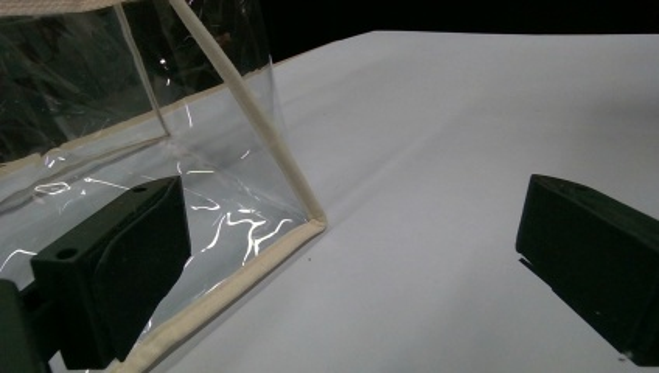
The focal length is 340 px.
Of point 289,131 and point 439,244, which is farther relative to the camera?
point 289,131

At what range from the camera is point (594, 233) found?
67mm

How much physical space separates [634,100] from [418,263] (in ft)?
0.98

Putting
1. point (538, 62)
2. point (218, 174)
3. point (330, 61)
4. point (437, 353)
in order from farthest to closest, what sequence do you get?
1. point (330, 61)
2. point (538, 62)
3. point (218, 174)
4. point (437, 353)

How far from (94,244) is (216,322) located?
0.12 metres

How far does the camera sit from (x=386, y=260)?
0.602ft

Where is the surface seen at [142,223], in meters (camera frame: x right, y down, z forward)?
(-0.040, 0.008, 0.071)

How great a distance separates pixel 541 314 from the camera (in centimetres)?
14.7

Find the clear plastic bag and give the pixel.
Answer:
(195, 179)

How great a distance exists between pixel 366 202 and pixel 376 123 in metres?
0.13

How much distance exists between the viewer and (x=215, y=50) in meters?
0.17

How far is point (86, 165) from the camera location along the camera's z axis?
1.049 feet

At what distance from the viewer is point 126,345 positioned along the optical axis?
0.07 metres

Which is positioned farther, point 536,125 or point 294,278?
point 536,125

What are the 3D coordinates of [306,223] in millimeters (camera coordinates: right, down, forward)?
(-14, 22, 205)

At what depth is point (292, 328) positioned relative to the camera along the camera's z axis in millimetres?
155

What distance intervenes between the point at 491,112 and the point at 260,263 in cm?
26.8

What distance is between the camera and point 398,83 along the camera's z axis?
1.389ft
